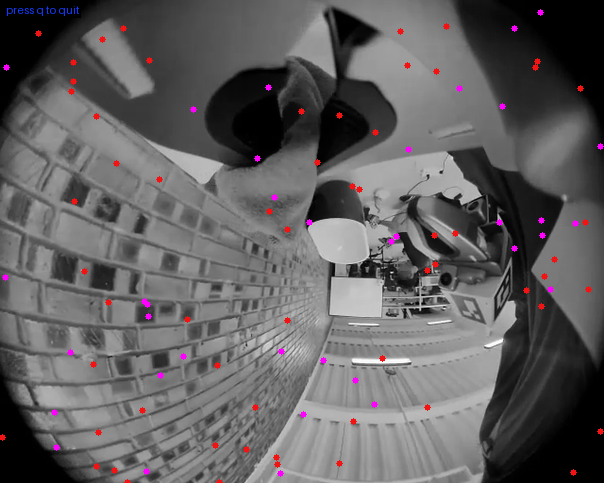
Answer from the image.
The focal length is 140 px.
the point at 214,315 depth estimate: 0.38 m
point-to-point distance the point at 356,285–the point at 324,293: 1.06 m
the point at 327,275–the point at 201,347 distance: 2.90 m
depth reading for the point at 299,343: 1.23 m
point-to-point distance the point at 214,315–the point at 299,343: 1.16 m
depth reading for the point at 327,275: 3.05 m
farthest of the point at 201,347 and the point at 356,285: the point at 356,285
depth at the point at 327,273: 2.96 m
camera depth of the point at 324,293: 2.72 m
